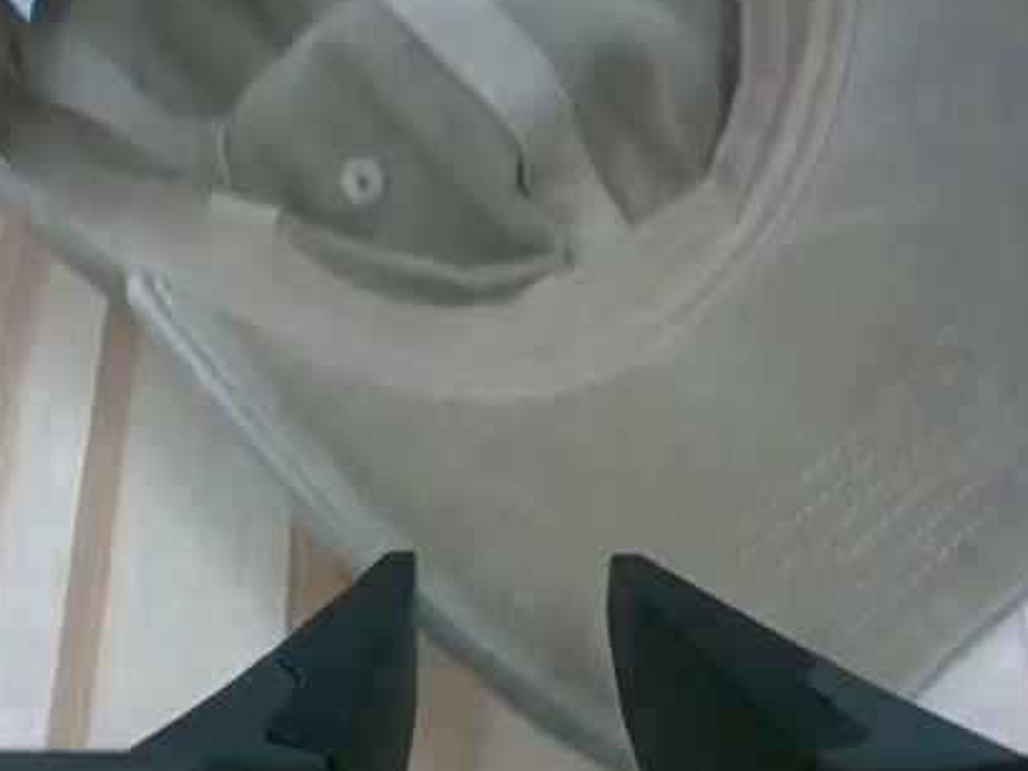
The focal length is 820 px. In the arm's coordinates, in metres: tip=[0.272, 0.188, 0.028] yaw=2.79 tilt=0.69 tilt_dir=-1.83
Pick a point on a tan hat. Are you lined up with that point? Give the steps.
Tan hat: pixel (711, 275)
Where the gripper would land if lowered straight down: (513, 602)
Error right in the image ≈ 0.040 m
Error up in the image ≈ 0.060 m
Image right, in the arm's axes = (cos(yaw), sin(yaw)) = (cos(2.79), sin(2.79)) = (-0.939, 0.344)
Image up, in the arm's axes = (-sin(yaw), cos(yaw)) = (-0.344, -0.939)
Move = error right × image right + error up × image up = 0.040 × (-0.939, 0.344) + 0.060 × (-0.344, -0.939) = (-0.058, -0.043) m
Goal = tip + move = (0.272, 0.188) + (-0.058, -0.043) = (0.214, 0.145) m
Distance to move = √((-0.058)² + (-0.043)²) = 0.072 m
Lined up (within 0.02 m)? 0.072 ≥ 0.02, so no
